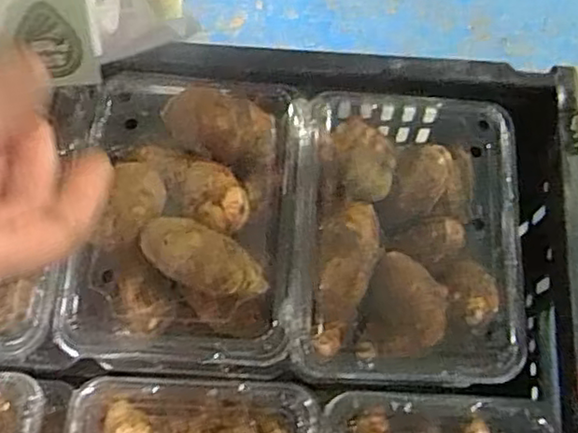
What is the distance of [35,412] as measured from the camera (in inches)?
14.31

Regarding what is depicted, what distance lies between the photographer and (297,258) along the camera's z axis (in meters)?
0.377

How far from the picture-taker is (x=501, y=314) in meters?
0.358

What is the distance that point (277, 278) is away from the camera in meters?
0.380

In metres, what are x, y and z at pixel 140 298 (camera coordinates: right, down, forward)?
(-0.089, 0.050, 0.399)

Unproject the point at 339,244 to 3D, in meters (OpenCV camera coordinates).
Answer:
(0.029, 0.016, 0.368)

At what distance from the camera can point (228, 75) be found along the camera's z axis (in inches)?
15.98

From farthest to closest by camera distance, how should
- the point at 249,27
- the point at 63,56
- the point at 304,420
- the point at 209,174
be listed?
the point at 249,27 > the point at 209,174 > the point at 304,420 > the point at 63,56

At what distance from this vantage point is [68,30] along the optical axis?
0.259m

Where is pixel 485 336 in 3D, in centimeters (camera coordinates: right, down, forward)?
(11.1, 6.8, 35.6)

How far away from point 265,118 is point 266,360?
145mm

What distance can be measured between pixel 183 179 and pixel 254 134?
0.051 m

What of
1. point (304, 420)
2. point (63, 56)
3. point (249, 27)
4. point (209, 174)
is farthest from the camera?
point (249, 27)

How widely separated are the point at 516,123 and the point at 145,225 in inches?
9.36

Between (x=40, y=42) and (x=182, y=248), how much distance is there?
139mm

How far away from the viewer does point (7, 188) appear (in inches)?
11.26

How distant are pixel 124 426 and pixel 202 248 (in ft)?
0.366

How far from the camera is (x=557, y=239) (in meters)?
0.372

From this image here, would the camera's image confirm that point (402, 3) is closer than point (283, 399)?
No

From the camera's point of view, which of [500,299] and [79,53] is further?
[500,299]

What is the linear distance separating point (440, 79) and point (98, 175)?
22.4 cm

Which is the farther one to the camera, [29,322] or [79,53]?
[29,322]

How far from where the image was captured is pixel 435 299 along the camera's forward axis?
36.9 centimetres
